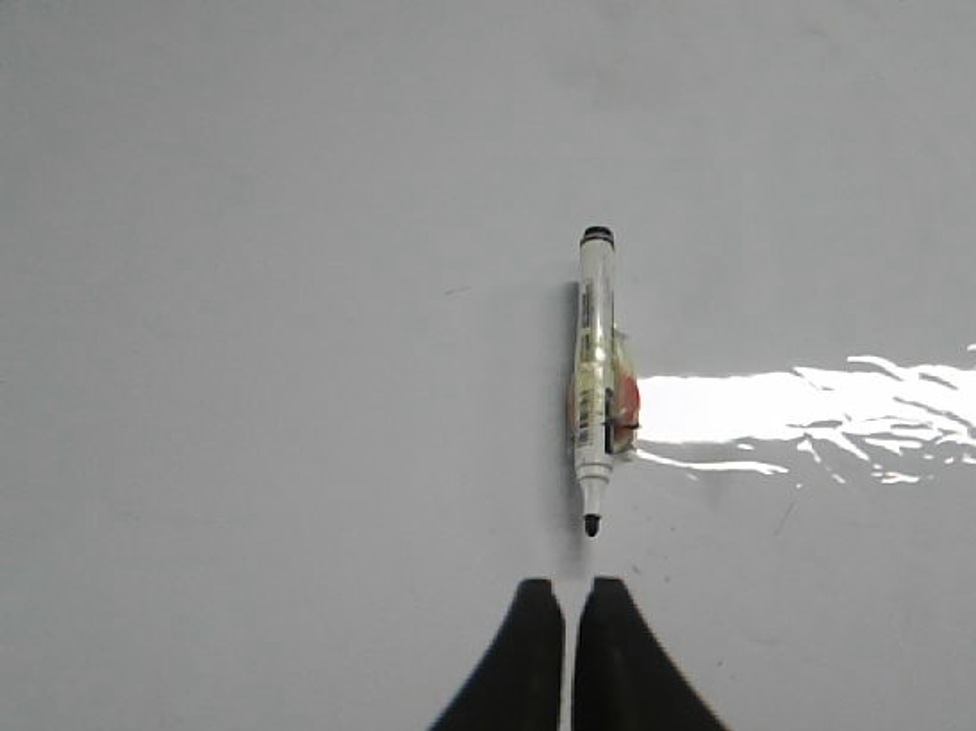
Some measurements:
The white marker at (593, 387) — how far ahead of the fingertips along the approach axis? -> Something like 0.228m.
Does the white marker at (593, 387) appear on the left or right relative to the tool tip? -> Confirmed: right.
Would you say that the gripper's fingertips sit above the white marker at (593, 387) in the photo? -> No.
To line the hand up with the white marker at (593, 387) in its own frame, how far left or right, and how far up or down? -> The gripper should go 0.012m right and 0.048m down.
